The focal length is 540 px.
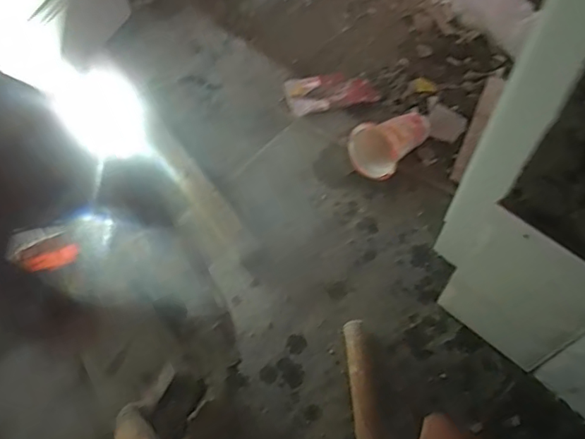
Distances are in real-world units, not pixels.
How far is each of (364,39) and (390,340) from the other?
1.486ft

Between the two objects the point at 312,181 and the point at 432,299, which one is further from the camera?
the point at 312,181

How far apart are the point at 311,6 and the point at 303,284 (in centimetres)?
46.7

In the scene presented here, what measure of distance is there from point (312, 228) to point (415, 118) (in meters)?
0.187

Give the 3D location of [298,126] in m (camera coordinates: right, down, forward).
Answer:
(0.007, -0.122, 0.711)

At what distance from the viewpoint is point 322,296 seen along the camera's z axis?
1.979 feet

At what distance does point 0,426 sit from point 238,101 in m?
0.470

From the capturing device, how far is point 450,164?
0.689 m

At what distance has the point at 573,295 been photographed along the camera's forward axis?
41.6 centimetres

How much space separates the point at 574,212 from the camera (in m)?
0.390

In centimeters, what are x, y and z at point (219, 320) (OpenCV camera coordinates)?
(-5.9, 8.1, 43.4)

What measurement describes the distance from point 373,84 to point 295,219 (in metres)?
0.237

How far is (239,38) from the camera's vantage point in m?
0.797

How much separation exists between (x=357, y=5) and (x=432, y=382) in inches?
22.51

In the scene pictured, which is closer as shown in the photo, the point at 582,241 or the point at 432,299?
the point at 582,241

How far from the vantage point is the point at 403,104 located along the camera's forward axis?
0.734m

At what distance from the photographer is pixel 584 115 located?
33.0 centimetres

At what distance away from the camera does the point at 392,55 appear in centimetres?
77.9

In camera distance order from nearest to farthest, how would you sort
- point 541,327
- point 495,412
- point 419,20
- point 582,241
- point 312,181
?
point 582,241, point 541,327, point 495,412, point 312,181, point 419,20

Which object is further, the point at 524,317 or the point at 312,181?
the point at 312,181

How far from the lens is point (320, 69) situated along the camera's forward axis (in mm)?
776

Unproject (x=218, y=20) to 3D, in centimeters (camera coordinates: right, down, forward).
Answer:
(-11.1, -29.8, 80.8)

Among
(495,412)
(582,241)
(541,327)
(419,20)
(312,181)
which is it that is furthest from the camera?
(419,20)
